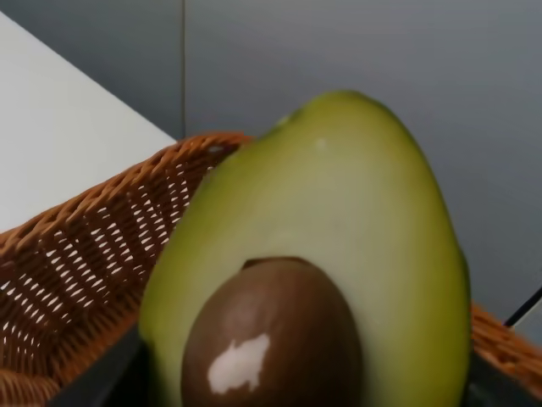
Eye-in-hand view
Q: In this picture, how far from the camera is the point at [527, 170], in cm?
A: 34.4 cm
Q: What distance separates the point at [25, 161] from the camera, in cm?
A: 34.0 cm
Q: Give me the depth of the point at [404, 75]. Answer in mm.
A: 376 mm
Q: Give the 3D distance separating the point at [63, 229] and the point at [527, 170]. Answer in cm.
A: 28.6 cm
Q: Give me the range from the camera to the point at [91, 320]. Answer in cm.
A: 27.2 cm
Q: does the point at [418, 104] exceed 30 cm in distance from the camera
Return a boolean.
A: True
